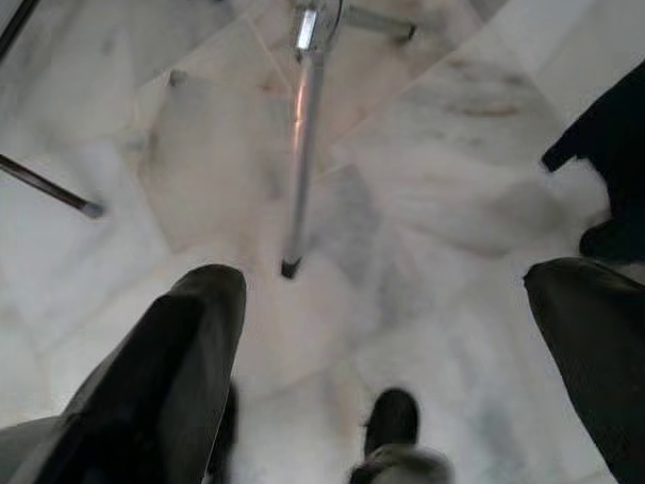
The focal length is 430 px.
Input: How far back from the spot at pixel (x=413, y=299) is the spot at pixel (x=67, y=46) along the optical axis?
Output: It's 0.180 meters deeper.
Input: How far is the spot at pixel (x=475, y=372) from me, looking through this camera?
Output: Approximately 0.631 meters.
Input: What distance separates the spot at pixel (x=308, y=180) from the spot at pixel (x=240, y=449)?
Output: approx 0.421 meters
Input: What's the spatial distance between the spot at pixel (x=475, y=372) and the spot at pixel (x=498, y=440)?
Output: That's roughly 0.097 meters.
Input: Compute the depth of the spot at pixel (x=498, y=440) in camera coordinates.
Output: I'd say 0.611 meters.
Input: What is the distance between the camera and the spot at pixel (x=308, y=180)?
Output: Roughly 0.561 meters from the viewpoint.
